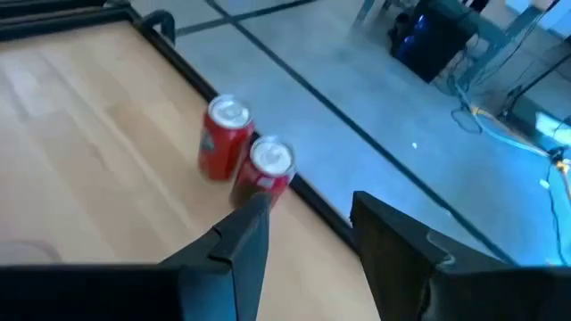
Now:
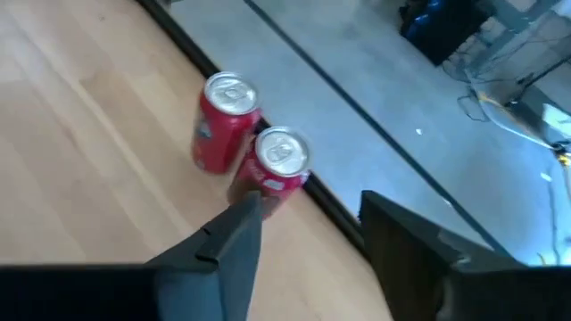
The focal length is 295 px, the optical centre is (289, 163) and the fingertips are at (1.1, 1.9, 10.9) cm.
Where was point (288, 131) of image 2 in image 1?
[277, 139]
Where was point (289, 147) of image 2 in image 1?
[278, 152]
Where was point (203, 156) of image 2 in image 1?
[208, 165]
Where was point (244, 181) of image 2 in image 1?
[243, 183]
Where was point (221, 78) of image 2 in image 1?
[221, 100]
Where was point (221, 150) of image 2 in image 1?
[223, 159]
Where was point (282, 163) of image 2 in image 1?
[272, 165]
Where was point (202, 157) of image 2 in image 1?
[207, 166]
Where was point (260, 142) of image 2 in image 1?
[254, 149]
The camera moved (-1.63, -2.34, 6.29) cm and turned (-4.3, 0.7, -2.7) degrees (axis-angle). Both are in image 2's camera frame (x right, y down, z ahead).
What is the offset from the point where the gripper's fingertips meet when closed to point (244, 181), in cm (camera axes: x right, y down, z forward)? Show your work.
Same point in image 1: (243, 183)
Lens distortion: small
With the camera's turn undone = (243, 183) rotated by (4.3, -0.7, 2.7) degrees = (239, 159)
Parallax in y = 159 - 181 = -22 px
Pixels from centre = 159 - 163 = -4 px
Depth = (focal length × move down - pixels from centre × move ahead) / parallax = (295 × (-2.34) - (-4) × 6.29) / (-22) = (-690.3 - (-25.16)) / (-22) = -665.14 / (-22) = 30.2 cm
Right of the camera = (x - centre x) × depth / focal length = (244 - 289) × 30.2 / 295 = -4.6 cm
Down from the camera = (y - centre y) × depth / focal length = (181 - 163) × 30.2 / 295 = 1.8 cm
From the fingertips = (right, down, depth) - fingertips = (-4.6, 1.8, 30.2) - (1.1, 1.9, 10.9) = (-5.7, -0.1, 19.3) cm
Is that point where the fingertips would close? no
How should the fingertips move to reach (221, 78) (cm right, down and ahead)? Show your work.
Same point in image 1: (221, 100)
Lens distortion: small
With the camera's turn undone = (221, 100) rotated by (4.3, -0.7, 2.7) degrees = (219, 73)
Parallax in y = 73 - 78 = -5 px, too small to triangulate
Depth by eye ≈ 28.9 cm
Right of the camera = (x - centre x) × depth / focal length = (221 - 289) × 28.9 / 295 = -6.7 cm
Down from the camera = (y - centre y) × depth / focal length = (78 - 163) × 28.9 / 295 = -8.3 cm
From the fingertips = (right, down, depth) - fingertips = (-6.7, -8.3, 28.9) - (1.1, 1.9, 10.9) = (-7.8, -10.2, 18.0) cm
Is that point where the fingertips would close? no
